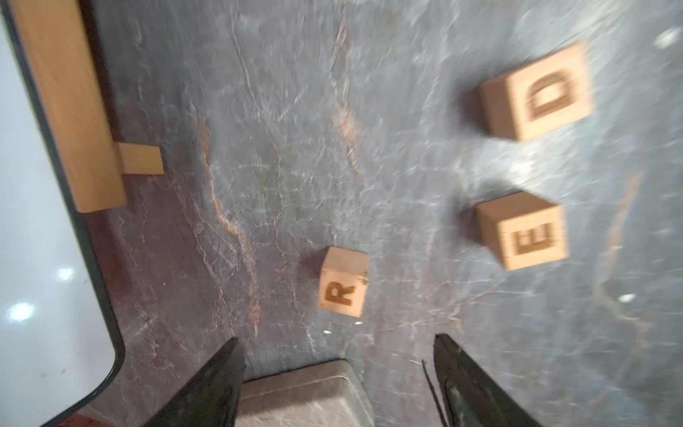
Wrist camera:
What horizontal-and-vertical displacement aligns the gripper with the light-wood cube seen at <537, 98>? A rough figure will do. Right: 9 centimetres, then up: 8 centimetres.
Along the gripper's axis, how far is the light-wood cube seen at <537, 98> ahead of the jaws? A rough figure will do. 6 centimetres.
Measure the gap from the fingertips to the light-wood letter block seen at <345, 273>. A rough figure will do. 6 centimetres.
